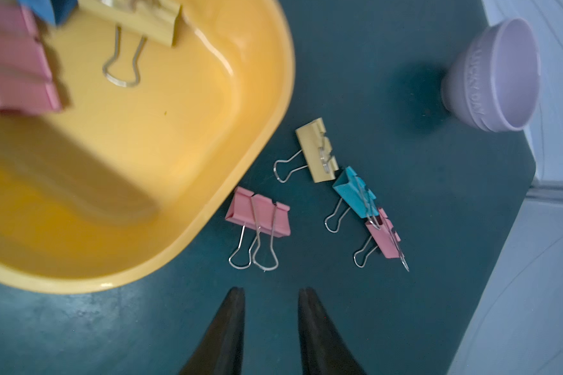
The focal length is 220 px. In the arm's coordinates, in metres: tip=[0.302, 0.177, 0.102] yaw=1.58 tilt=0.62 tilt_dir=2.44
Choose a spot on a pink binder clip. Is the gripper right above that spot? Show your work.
Pink binder clip: pixel (253, 212)
Where the gripper would land: (218, 243)
Offset right in the image: about 0.025 m
Offset up in the image: about 0.025 m
Image right, in the arm's axes = (cos(yaw), sin(yaw)) = (cos(1.58), sin(1.58)) = (-0.009, 1.000)
Image up, in the arm's axes = (-sin(yaw), cos(yaw)) = (-1.000, -0.009)
Move = offset right * image right + offset up * image up = 0.025 * (-0.009, 1.000) + 0.025 * (-1.000, -0.009) = (-0.025, 0.025) m
Target = tip + move = (0.302, 0.177) + (-0.025, 0.025) = (0.277, 0.202) m
Length of the move = sqrt((-0.025)^2 + 0.025^2) = 0.035 m
Lined up (within 0.02 m)? 0.035 >= 0.02, so no
